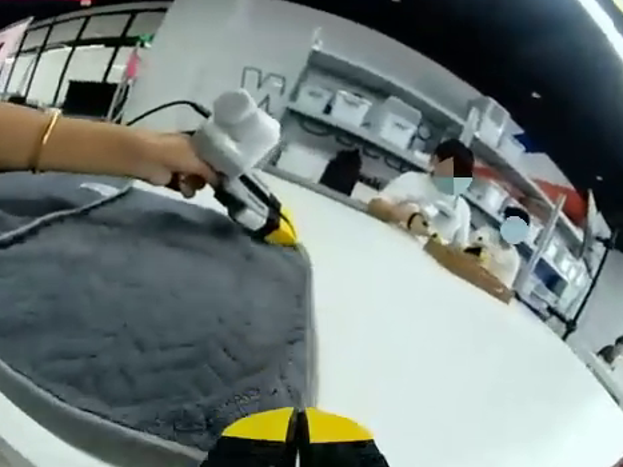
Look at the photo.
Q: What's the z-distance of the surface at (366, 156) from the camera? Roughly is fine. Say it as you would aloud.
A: Two hundred ninety-two centimetres
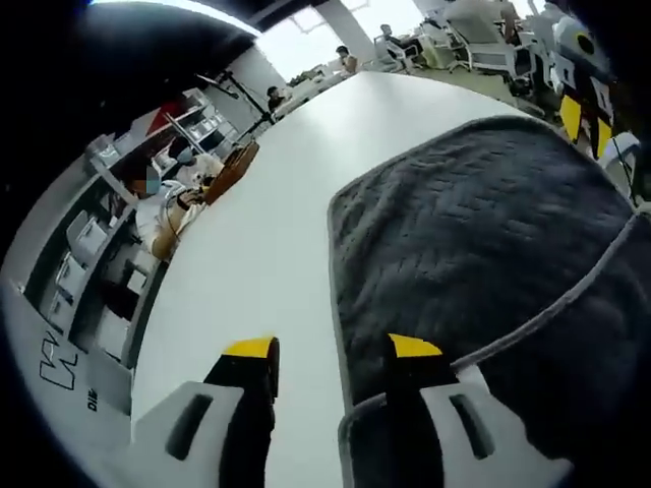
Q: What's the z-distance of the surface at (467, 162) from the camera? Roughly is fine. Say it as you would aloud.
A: Nineteen centimetres
